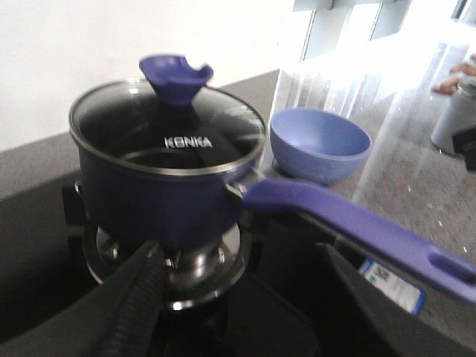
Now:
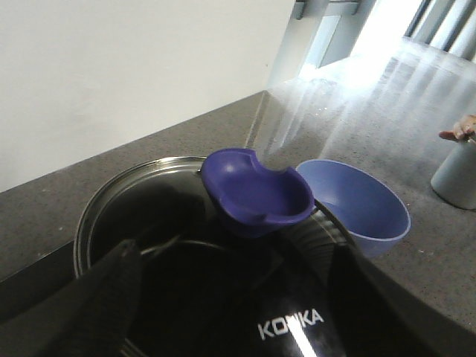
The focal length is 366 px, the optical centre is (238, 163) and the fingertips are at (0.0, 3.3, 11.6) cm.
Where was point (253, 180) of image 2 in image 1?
[179, 73]
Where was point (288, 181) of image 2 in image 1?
[202, 71]
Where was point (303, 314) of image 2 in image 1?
[197, 138]
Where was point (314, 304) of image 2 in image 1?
[207, 135]
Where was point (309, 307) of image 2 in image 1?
[202, 136]
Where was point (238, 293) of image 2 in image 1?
[158, 126]
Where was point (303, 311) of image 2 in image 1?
[197, 136]
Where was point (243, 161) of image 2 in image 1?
[174, 61]
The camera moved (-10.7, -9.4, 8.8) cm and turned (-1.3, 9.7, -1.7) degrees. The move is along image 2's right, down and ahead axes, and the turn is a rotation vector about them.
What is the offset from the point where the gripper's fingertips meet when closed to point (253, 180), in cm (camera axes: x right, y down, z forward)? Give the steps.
Same point in image 1: (179, 73)
Lens distortion: small
With the camera's turn undone = (179, 73) rotated by (1.3, -9.7, 1.7) degrees = (115, 57)
Shift in x = 115 - 253 = -138 px
Pixels from centre = 115 - 238 = -123 px
Depth = (focal length * move right - pixels from centre * move ahead) / shift = (366 * (-10.7) - (-123) * 8.8) / (-138) = (-3916.2 - (-1082.4)) / (-138) = -2833.8 / (-138) = 20.5 cm
Right of the camera = (x - centre x) * depth / focal length = (253 - 238) * 20.5 / 366 = 0.8 cm
Down from the camera = (y - centre y) * depth / focal length = (180 - 163) * 20.5 / 366 = 1.0 cm
From the fingertips = (right, down, depth) - fingertips = (0.8, 1.0, 20.5) - (0.0, 3.3, 11.6) = (0.8, -2.3, 8.9) cm
Would the fingertips close on that exact spot? no
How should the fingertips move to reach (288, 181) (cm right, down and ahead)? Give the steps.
Same point in image 1: (202, 71)
Lens distortion: small
With the camera's turn undone = (202, 71) rotated by (1.3, -9.7, 1.7) degrees = (140, 57)
Shift in x = 140 - 288 = -148 px
Pixels from centre = 140 - 238 = -98 px
Depth = (focal length * move right - pixels from centre * move ahead) / shift = (366 * (-10.7) - (-98) * 8.8) / (-148) = (-3916.2 - (-862.4)) / (-148) = -3053.8 / (-148) = 20.6 cm
Right of the camera = (x - centre x) * depth / focal length = (288 - 238) * 20.6 / 366 = 2.8 cm
Down from the camera = (y - centre y) * depth / focal length = (181 - 163) * 20.6 / 366 = 1.0 cm
From the fingertips = (right, down, depth) - fingertips = (2.8, 1.0, 20.6) - (0.0, 3.3, 11.6) = (2.8, -2.3, 9.0) cm
Would the fingertips close on that exact spot? no
